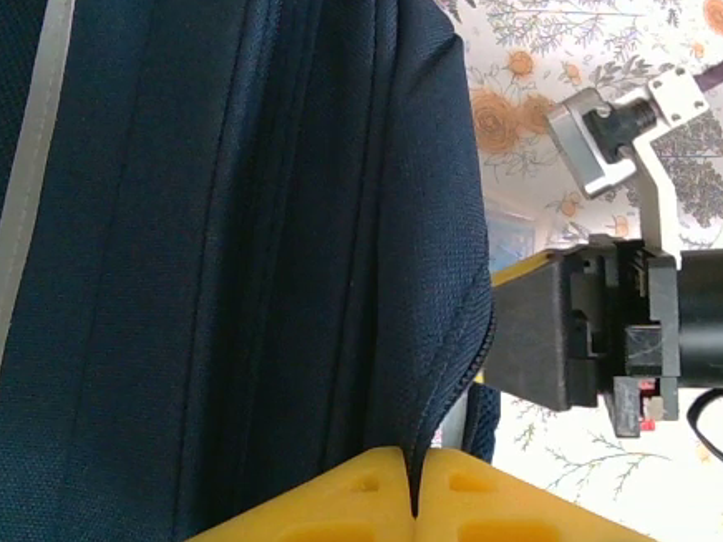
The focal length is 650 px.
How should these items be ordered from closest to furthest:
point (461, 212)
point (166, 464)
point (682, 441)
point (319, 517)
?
point (319, 517), point (461, 212), point (166, 464), point (682, 441)

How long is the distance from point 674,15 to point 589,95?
13.76 inches

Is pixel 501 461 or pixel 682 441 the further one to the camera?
pixel 682 441

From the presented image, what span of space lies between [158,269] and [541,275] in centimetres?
16.0

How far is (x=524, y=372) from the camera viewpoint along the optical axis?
25.3 cm

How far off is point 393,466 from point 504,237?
1.105 ft

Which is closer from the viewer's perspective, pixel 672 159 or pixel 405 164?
pixel 405 164

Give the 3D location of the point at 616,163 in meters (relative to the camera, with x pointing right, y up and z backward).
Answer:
(0.098, 0.042, -0.242)

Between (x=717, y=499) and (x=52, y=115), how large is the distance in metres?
0.463

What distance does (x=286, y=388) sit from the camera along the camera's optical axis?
118mm

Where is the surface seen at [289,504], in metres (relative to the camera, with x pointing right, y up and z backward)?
(-0.008, -0.027, -0.077)

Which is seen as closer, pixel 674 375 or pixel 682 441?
pixel 674 375

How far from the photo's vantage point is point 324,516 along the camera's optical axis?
0.074 metres

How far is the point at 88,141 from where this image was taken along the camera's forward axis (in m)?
0.130

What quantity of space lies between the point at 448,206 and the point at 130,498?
0.252 feet

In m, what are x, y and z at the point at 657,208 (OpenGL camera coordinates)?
(0.110, 0.023, -0.232)

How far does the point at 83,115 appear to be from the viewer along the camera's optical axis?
131mm

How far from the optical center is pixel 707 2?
0.533 m

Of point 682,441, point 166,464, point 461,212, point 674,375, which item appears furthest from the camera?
point 682,441

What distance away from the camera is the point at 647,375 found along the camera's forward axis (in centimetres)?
22.2

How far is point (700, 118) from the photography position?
1.636ft

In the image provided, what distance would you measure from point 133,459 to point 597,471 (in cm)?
34.8

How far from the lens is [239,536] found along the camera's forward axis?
7.1 cm
